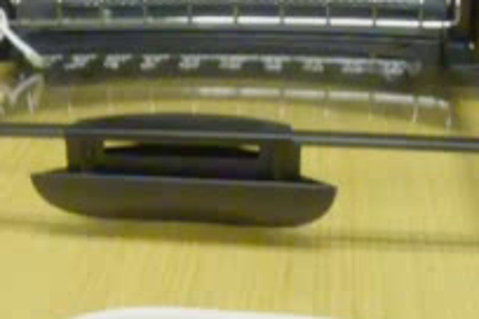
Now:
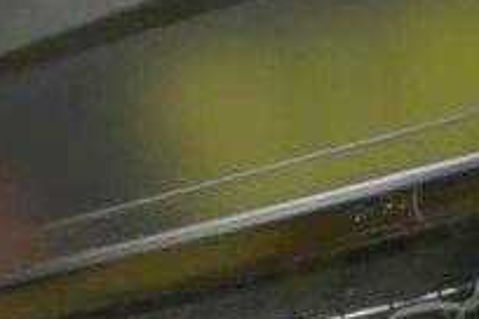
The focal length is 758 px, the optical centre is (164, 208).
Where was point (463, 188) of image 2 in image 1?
out of view
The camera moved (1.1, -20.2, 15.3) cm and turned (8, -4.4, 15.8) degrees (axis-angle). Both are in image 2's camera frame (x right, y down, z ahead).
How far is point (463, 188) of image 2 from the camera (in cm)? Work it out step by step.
Same point in image 1: out of view, so can't triangulate
Depth ≈ 14.7 cm
